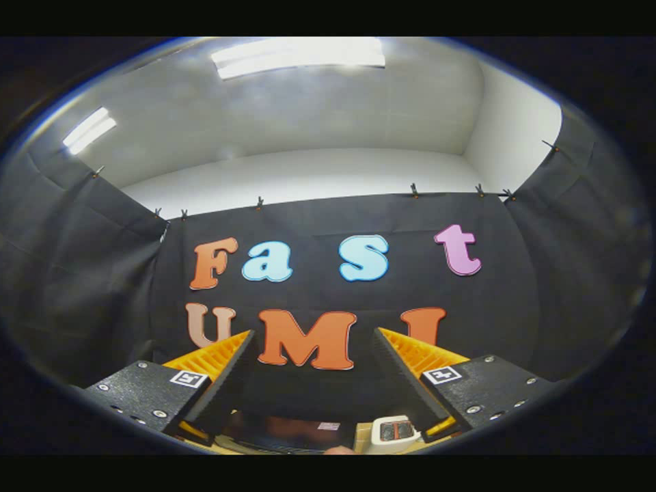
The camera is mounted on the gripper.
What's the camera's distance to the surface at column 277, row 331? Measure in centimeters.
78.2 cm.
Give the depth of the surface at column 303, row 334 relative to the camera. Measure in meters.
0.768 m.
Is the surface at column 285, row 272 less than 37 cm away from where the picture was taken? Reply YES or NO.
NO.
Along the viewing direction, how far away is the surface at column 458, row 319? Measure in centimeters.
72.9 cm.
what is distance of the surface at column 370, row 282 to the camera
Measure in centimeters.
84.4 cm.
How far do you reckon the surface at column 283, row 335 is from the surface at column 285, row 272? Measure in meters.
0.297 m.
